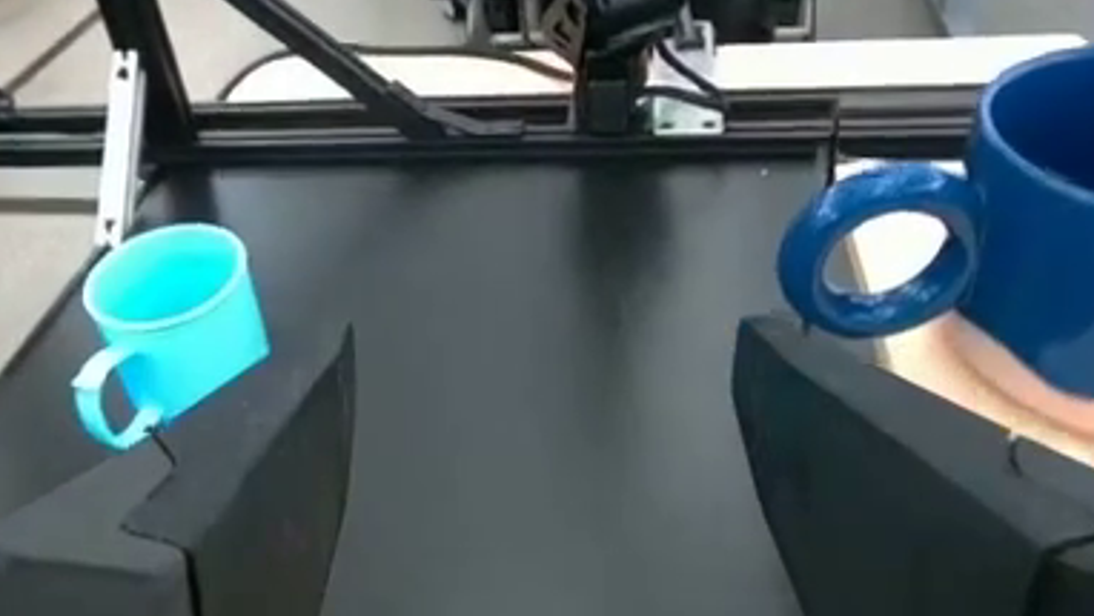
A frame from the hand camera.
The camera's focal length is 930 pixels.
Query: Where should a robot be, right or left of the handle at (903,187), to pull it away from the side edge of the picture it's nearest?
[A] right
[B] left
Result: [B] left
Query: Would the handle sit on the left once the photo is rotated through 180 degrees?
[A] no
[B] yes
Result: [B] yes
